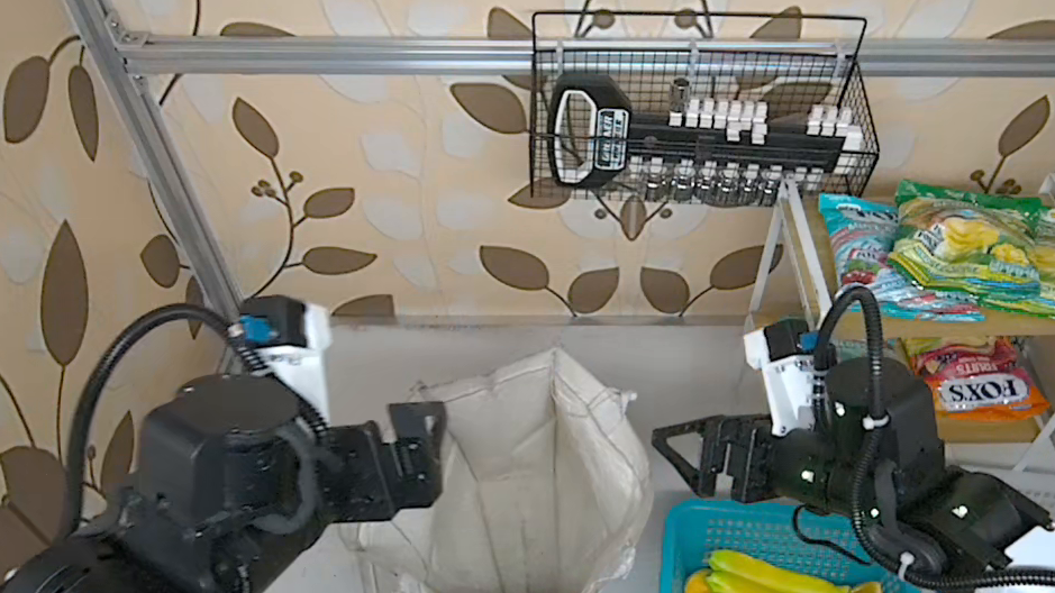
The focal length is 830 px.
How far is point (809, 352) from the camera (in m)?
0.66
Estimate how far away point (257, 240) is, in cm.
116.9
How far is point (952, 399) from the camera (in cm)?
90.5
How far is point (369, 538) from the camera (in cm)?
79.6
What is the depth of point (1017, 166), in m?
1.05
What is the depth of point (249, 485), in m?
0.40
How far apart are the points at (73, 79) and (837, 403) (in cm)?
87.1
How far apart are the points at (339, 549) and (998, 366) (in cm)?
72.8
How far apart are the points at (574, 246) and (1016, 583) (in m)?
0.78
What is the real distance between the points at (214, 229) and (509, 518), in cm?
58.6
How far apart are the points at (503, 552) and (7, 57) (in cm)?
71.3
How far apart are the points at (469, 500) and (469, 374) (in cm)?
21.6
